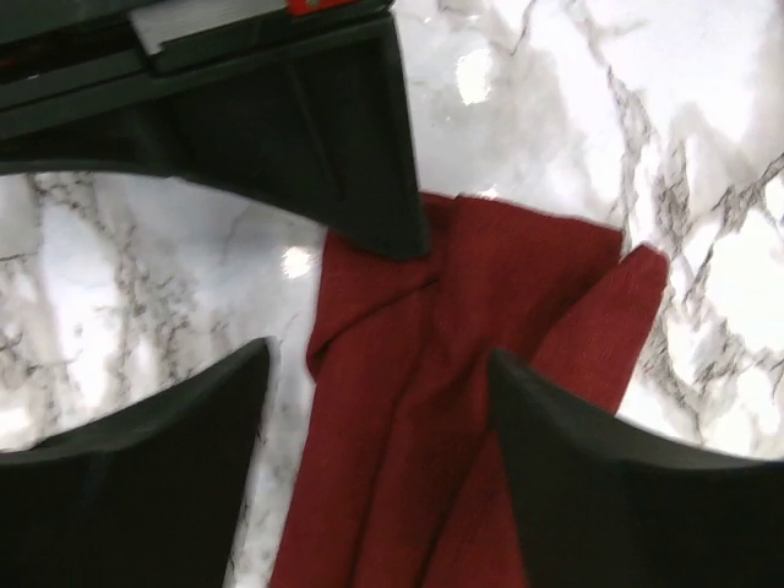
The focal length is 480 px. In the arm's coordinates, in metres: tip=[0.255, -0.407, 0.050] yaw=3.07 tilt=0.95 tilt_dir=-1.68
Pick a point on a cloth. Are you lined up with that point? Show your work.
Cloth: pixel (401, 450)
Going straight down, the gripper lands at: (374, 357)
Gap right in the image ≈ 0.009 m
Gap up in the image ≈ -0.030 m
Image right, in the arm's axes = (cos(yaw), sin(yaw)) = (cos(3.07), sin(3.07)) = (-0.997, 0.072)
Image up, in the arm's axes = (-sin(yaw), cos(yaw)) = (-0.072, -0.997)
Move = gap right × image right + gap up × image up = 0.009 × (-0.997, 0.072) + (-0.030) × (-0.072, -0.997) = (-0.007, 0.031) m
Target = tip + move = (0.255, -0.407) + (-0.007, 0.031) = (0.248, -0.376) m
Length of the move = √((-0.007)² + 0.031²) = 0.032 m
Lined up (within 0.02 m)? 0.032 ≥ 0.02, so no
